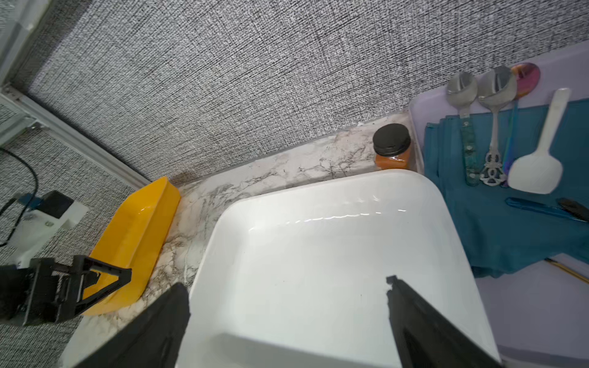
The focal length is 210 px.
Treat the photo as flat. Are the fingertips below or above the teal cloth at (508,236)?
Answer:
The fingertips appear below the teal cloth at (508,236) in the photo.
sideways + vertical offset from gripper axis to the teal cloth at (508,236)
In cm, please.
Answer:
Go 22.9 cm right and 5.9 cm down.
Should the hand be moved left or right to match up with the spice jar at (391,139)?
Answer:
Going by the photo, right.
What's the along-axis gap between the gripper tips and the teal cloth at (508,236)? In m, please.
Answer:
The teal cloth at (508,236): 0.106 m.
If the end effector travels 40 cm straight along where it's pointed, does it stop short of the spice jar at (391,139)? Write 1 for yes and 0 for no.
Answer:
0
